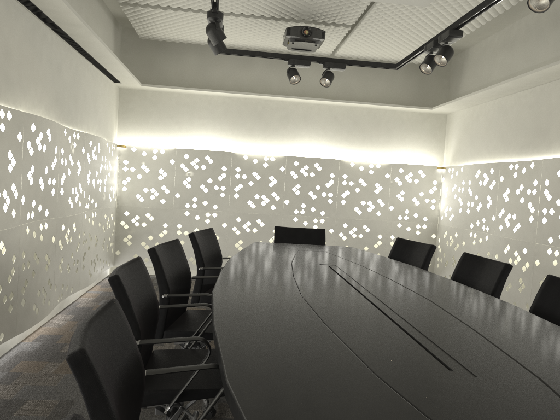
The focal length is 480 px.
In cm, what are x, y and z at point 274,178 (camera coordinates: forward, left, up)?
(533, 6, 35)

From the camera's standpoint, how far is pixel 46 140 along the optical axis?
3089 millimetres

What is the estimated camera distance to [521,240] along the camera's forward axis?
3916 millimetres

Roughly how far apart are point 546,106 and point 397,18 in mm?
1370

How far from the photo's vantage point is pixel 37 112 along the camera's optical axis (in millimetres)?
3109

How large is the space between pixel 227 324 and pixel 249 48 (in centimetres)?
417

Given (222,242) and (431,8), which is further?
(222,242)

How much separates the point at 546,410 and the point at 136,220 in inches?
185

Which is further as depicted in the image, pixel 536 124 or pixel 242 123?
pixel 242 123

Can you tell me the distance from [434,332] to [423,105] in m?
4.54

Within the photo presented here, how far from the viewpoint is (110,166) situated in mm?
4827

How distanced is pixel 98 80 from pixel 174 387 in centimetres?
358

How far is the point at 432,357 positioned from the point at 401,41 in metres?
3.87

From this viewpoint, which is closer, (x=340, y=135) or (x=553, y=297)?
(x=553, y=297)

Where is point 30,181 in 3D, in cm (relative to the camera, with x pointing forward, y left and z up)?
(306, 158, 18)

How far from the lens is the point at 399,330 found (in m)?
1.51

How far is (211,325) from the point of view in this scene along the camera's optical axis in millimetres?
2348

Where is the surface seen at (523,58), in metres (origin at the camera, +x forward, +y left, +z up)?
(4.18, -2.10, 1.30)

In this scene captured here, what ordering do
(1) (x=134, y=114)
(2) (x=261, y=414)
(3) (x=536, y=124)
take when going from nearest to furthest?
(2) (x=261, y=414), (3) (x=536, y=124), (1) (x=134, y=114)

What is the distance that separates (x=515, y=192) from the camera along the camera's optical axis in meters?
4.07

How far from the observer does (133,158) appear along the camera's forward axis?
5.17m

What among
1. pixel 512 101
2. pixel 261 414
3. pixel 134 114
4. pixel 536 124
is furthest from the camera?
pixel 134 114

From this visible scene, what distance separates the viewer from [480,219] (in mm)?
4629
